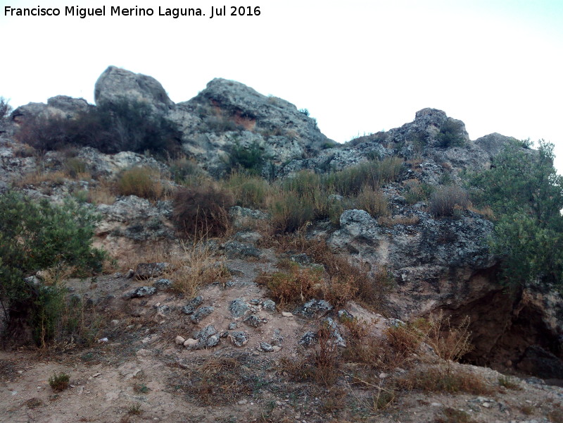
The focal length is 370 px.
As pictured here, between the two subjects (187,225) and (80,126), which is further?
(80,126)

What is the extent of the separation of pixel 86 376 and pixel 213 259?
289 centimetres

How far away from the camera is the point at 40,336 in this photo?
4453 mm

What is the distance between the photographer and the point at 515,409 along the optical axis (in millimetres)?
3373

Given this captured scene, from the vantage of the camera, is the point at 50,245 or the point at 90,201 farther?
the point at 90,201

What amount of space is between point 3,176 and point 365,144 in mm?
10762

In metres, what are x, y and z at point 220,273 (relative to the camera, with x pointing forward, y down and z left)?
(6.05, 1.01, 0.99)

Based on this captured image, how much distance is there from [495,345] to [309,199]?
456cm

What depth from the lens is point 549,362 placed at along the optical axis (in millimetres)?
5770

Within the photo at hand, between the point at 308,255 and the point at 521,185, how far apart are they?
369cm

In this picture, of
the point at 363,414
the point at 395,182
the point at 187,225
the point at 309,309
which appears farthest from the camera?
the point at 395,182

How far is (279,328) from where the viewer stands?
485cm

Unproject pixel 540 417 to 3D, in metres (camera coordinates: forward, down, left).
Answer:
(3.27, 1.80, -2.27)

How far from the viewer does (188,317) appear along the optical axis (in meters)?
5.15

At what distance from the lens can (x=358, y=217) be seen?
7.52 m

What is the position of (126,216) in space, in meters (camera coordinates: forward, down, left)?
(8.38, 0.10, 3.49)

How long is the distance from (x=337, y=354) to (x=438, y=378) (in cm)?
110

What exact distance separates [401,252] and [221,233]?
146 inches

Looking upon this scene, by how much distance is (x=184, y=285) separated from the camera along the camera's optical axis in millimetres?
5676

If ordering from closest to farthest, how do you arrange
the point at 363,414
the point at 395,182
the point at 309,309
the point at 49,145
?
the point at 363,414, the point at 309,309, the point at 395,182, the point at 49,145

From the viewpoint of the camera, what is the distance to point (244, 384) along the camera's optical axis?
3.89 meters

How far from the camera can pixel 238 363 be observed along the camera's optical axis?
422 centimetres
